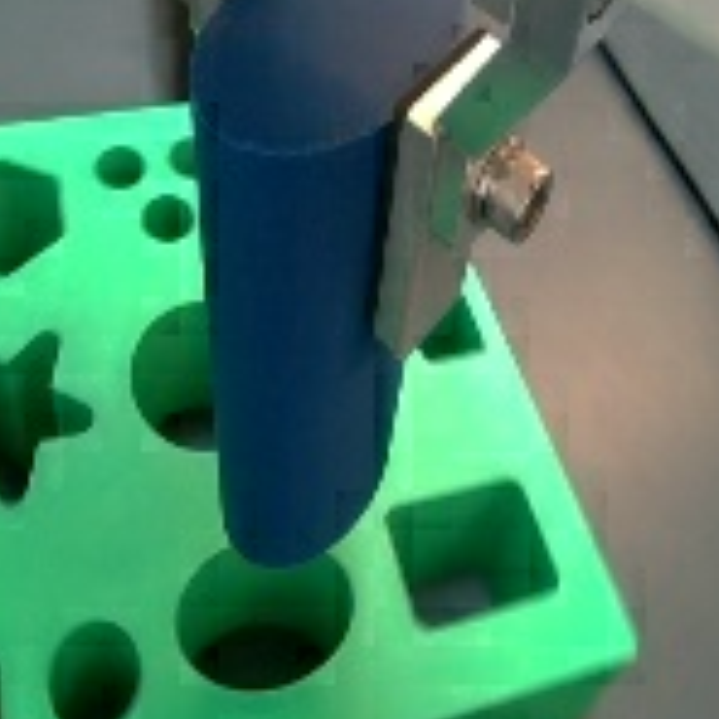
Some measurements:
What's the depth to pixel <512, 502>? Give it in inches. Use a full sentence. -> In camera coordinates, pixel <512, 502> has a depth of 11.0 inches.
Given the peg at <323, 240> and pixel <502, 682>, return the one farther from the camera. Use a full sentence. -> Between pixel <502, 682> and the peg at <323, 240>, the one that lies farther from the camera is pixel <502, 682>.
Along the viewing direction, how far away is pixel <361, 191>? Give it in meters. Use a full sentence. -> In this image, the depth of pixel <361, 191> is roughly 0.115 meters.
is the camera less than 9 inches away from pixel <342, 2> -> yes
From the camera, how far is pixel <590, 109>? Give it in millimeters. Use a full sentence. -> Pixel <590, 109> lies at roughly 486 millimeters from the camera.
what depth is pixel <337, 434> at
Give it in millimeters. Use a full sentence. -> Along the camera's viewing axis, pixel <337, 434> is 153 millimeters out.
